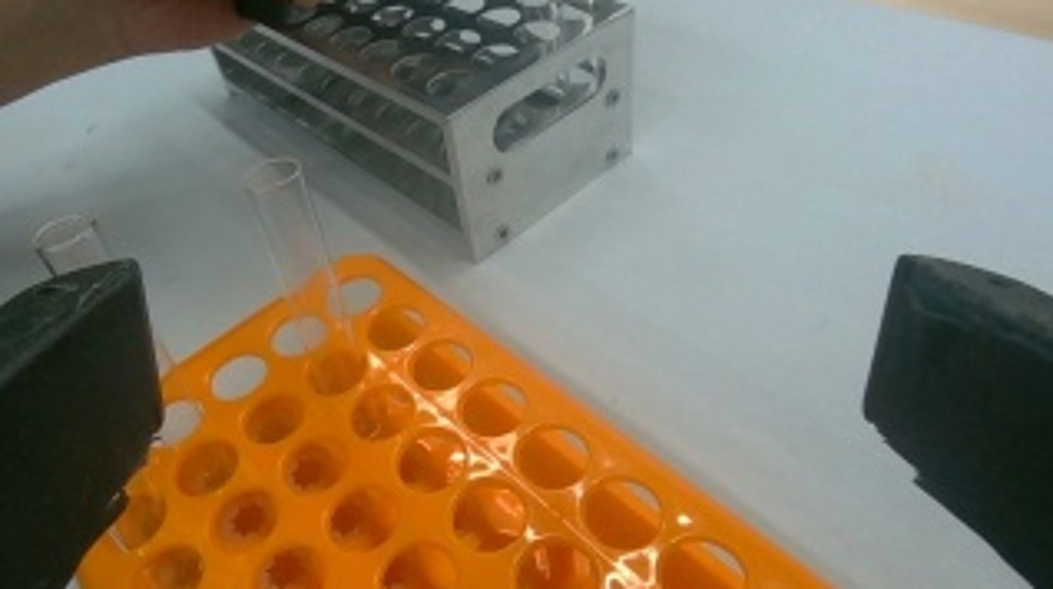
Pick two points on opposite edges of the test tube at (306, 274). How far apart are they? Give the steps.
Actual size ≈ 1.5 cm
Opposite edges: (278, 284), (332, 267)
Size in the image = √((332 - 278)² + (284 - 267)²) = 57 px
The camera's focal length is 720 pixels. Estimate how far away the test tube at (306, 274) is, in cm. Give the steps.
Distance = focal length × actual size / size in the image = 720 × 1.5 / 57 = 18.9 cm
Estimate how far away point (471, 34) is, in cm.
29.9
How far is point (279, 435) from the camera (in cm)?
21.2
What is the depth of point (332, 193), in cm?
36.2
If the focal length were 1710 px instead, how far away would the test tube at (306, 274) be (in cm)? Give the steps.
Distance = focal length × actual size / size in the image = 1710 × 1.5 / 57 = 45.0 cm
